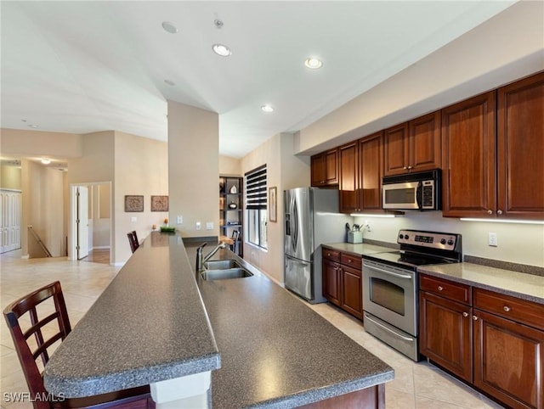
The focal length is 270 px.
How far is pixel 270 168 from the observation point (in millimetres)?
5203

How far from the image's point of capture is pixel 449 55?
2.16m

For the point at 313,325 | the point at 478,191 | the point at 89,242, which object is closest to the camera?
the point at 313,325

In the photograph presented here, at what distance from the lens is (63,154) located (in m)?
6.62

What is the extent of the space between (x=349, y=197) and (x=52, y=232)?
29.2 ft

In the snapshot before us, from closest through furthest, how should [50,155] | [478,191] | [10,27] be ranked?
[478,191] → [10,27] → [50,155]

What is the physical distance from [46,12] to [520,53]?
375cm

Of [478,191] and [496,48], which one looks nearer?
[496,48]

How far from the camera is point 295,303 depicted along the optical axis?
5.14ft

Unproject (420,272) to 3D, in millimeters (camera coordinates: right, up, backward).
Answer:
(1324, -611, -2439)

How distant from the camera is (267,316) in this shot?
54.4 inches

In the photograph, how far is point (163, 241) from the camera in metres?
3.00

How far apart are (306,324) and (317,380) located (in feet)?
1.36

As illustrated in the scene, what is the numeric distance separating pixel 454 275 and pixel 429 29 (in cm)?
188

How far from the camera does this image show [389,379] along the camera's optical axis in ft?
3.09

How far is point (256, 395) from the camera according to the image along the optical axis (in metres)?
0.81

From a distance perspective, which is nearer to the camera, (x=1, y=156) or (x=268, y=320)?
(x=268, y=320)

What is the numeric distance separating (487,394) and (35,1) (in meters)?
4.77

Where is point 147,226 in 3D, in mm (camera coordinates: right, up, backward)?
(-3187, -555, -6992)

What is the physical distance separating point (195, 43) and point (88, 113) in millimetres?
4075

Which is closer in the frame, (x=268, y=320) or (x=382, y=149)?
(x=268, y=320)

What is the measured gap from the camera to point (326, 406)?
919 mm

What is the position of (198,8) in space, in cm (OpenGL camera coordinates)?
(-53, 141, -196)
